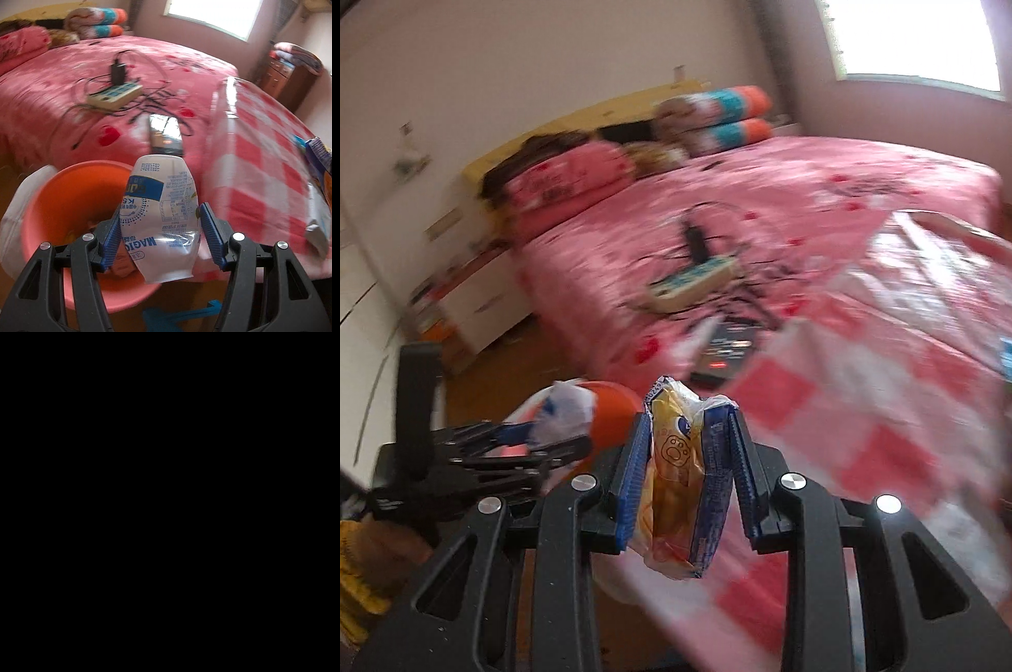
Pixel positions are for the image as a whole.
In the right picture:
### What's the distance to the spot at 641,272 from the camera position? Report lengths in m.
0.705

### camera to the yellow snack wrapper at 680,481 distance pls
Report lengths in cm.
10.3

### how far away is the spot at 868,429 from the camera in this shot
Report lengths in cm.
19.0

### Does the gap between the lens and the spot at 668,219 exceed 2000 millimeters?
no

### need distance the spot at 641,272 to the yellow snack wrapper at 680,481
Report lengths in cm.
63.8

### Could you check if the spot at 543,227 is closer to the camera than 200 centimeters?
yes

